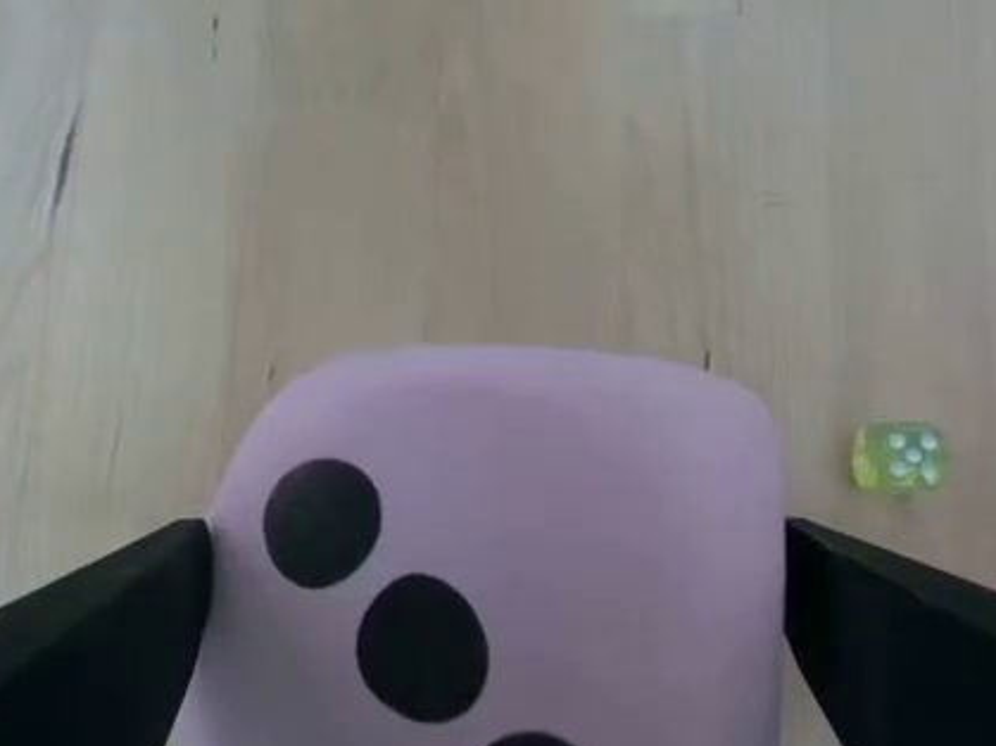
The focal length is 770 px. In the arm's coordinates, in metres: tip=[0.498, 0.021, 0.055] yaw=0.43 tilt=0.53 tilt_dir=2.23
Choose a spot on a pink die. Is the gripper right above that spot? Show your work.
Pink die: at (486, 685)
Where the gripper would land: (502, 553)
Gap right in the picture ≈ -0.001 m
Gap up in the picture ≈ -0.017 m
Picture right, in the arm's axes = (cos(yaw), sin(yaw)) = (cos(0.43), sin(0.43)) = (0.909, 0.417)
Picture up, in the arm's axes = (-sin(yaw), cos(yaw)) = (-0.417, 0.909)
Move = gap right · picture right + gap up · picture up = -0.001 · (0.909, 0.417) + (-0.017) · (-0.417, 0.909) = (0.006, -0.016) m
New position = tip + move = (0.498, 0.021) + (0.006, -0.016) = (0.504, 0.005) m
Length of the move = √(0.006² + (-0.016)²) = 0.017 m
Lined up (within 0.02 m)? 0.017 < 0.02, so yes
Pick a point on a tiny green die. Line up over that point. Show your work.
Tiny green die: at (897, 447)
Where the gripper would land: (502, 553)
Gap right in the picture ≈ 0.081 m
Gap up in the picture ≈ 0.021 m
Picture right, in the arm's axes = (cos(yaw), sin(yaw)) = (cos(0.43), sin(0.43)) = (0.909, 0.417)
Picture up, in the arm's axes = (-sin(yaw), cos(yaw)) = (-0.417, 0.909)
Move = gap right · picture right + gap up · picture up = 0.081 · (0.909, 0.417) + 0.021 · (-0.417, 0.909) = (0.065, 0.053) m
New position = tip + move = (0.498, 0.021) + (0.065, 0.053) = (0.563, 0.074) m
Length of the move = √(0.065² + 0.053²) = 0.084 m
Lined up already (within 0.02 m)? 0.084 ≥ 0.02, so no
